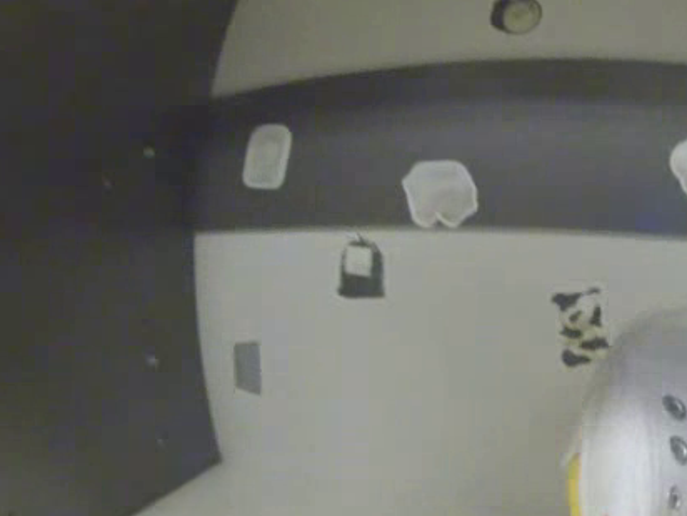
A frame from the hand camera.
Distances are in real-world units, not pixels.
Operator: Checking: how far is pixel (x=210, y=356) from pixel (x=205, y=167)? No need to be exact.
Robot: 16 cm
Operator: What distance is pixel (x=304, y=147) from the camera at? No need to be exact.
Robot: 38 cm
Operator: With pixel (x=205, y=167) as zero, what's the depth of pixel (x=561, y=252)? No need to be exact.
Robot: -13 cm
